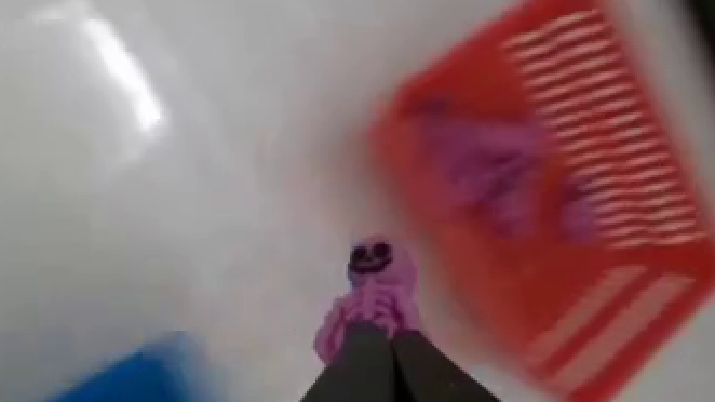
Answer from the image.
Relative to the camera, point (288, 182) is deeper than point (59, 305) by 3.9 centimeters.
Point (24, 48) lies at roughly 23.2 centimeters from the camera.
The estimated distance from point (288, 182) to point (400, 392) is 18.8 centimeters.
Point (59, 305) and point (236, 307) sit about 6.1 centimeters from each other.
Of point (400, 392) and point (433, 303), the one in front from the camera's view is point (400, 392).
Point (407, 109) has a depth from the camera of 29.1 centimeters.
Measured from the camera, point (236, 307) is 25.4 centimeters away.
